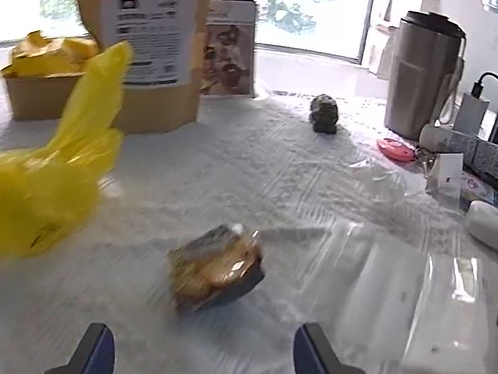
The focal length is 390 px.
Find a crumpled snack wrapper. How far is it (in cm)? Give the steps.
Pixel: (216, 264)
Edge pixels: (169, 277), (262, 254)
Size in the image = √((262 − 169)² + (277 − 254)²) = 96 px
Real size ≈ 5.4 cm
Depth = focal length × real size / size in the image = 390 × 5.4 / 96 = 21.9 cm
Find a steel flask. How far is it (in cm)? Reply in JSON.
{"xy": [424, 83], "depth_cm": 40.2}
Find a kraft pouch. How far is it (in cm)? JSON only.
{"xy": [143, 46], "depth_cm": 35.1}
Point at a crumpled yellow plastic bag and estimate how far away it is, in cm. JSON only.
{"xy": [39, 185], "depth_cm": 20.4}
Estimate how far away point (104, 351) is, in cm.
10.9
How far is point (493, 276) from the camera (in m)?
0.247
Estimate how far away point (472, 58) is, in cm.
157.6
